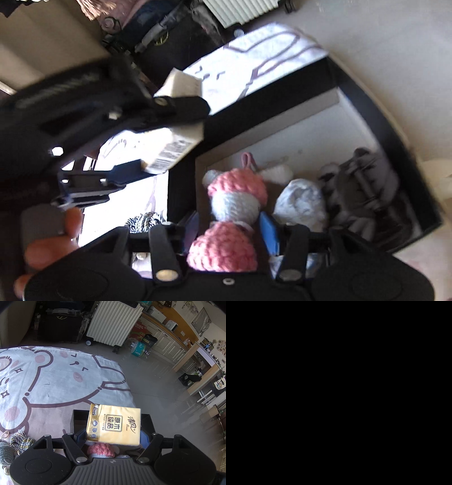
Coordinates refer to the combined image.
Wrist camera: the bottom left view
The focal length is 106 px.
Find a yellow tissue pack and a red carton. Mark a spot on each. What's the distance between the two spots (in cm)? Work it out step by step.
Yellow tissue pack: pixel (113, 425), depth ≈ 12.2 cm
Red carton: pixel (139, 329), depth ≈ 98.6 cm
Difference across the image ≈ 95.1 cm
Depth difference = 98.6 - 12.2 = 86.4 cm
Straight-line distance = √(difference across the image² + depth difference²) = √(95.1² + 86.4²) = 128.5 cm
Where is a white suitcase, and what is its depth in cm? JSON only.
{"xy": [113, 322], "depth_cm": 66.1}
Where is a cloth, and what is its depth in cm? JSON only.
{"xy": [56, 380], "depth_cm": 28.2}
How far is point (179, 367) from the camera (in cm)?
153.8
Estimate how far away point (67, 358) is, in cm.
35.1
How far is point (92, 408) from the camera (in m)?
0.132
